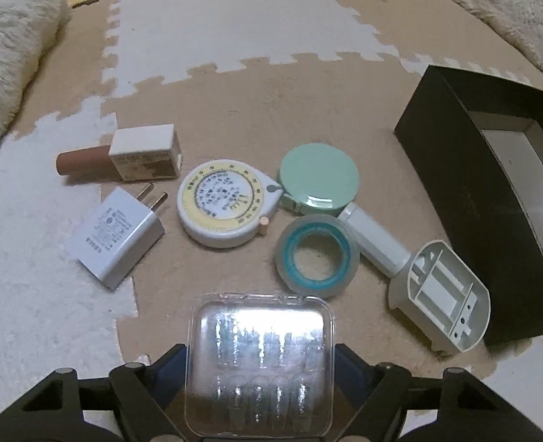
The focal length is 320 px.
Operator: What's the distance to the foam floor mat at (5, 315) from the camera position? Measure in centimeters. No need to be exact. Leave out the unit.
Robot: 15
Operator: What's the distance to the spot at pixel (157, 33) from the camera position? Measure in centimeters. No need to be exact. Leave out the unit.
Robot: 28
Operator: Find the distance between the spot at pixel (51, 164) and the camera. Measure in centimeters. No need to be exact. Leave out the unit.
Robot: 20
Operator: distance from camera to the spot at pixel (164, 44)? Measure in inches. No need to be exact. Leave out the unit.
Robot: 11
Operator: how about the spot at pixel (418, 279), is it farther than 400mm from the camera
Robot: no
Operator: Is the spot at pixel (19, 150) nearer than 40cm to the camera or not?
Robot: yes
